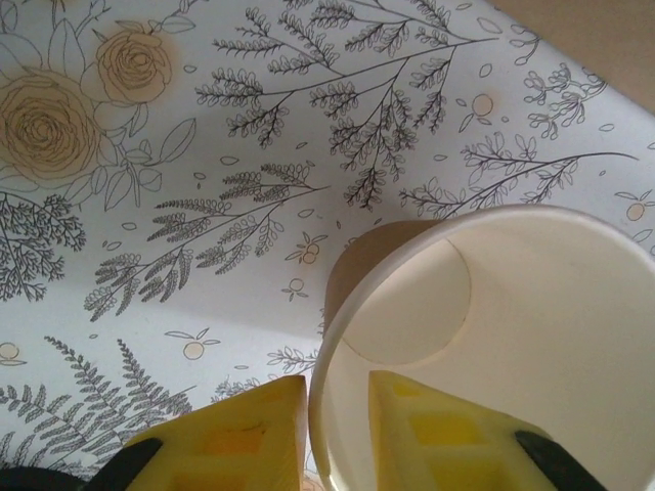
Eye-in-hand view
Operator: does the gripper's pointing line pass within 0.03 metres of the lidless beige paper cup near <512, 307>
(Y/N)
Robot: N
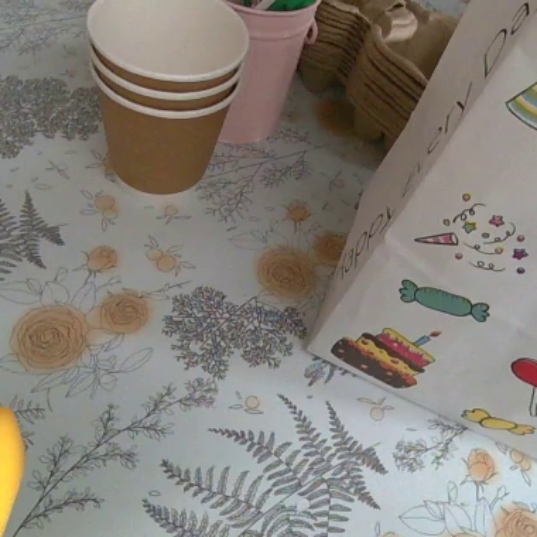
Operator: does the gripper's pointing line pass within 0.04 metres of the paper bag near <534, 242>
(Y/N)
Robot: N
